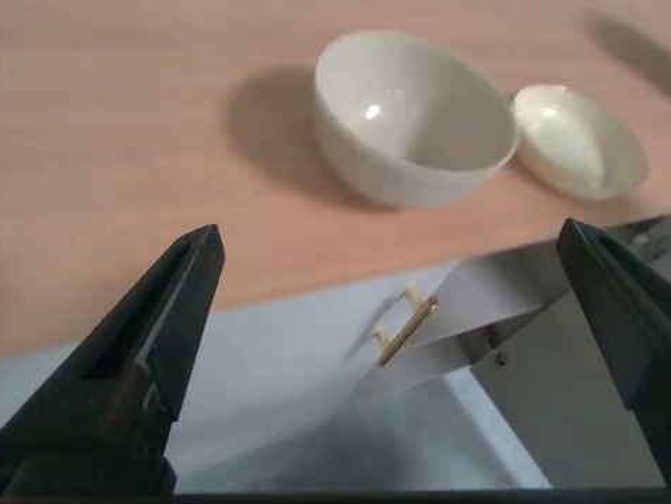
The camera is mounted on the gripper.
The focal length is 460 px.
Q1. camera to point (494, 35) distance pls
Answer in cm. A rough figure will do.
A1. 54 cm.

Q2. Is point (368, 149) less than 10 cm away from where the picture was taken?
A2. No.

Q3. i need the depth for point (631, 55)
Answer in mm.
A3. 650 mm.

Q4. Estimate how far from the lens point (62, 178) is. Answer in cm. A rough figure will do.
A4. 25 cm.

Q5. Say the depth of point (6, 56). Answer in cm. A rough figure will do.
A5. 30 cm.

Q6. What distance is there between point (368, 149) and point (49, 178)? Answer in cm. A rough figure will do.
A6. 17 cm.

